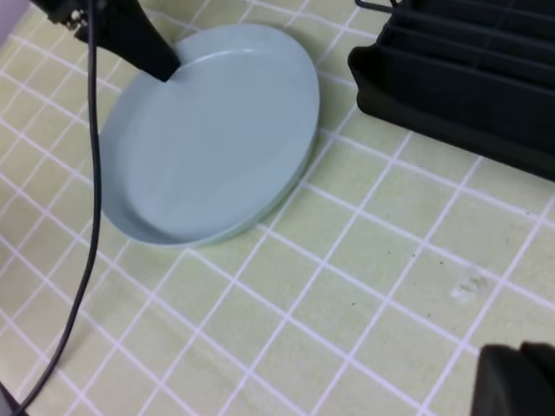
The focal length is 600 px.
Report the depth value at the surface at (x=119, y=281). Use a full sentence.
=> The surface at (x=119, y=281) is at a depth of 17.7 inches.
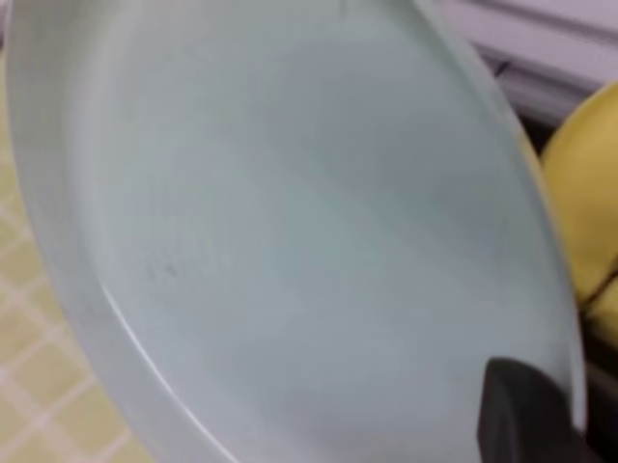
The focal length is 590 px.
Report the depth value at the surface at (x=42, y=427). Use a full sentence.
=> The surface at (x=42, y=427) is at a depth of 14.5 inches.
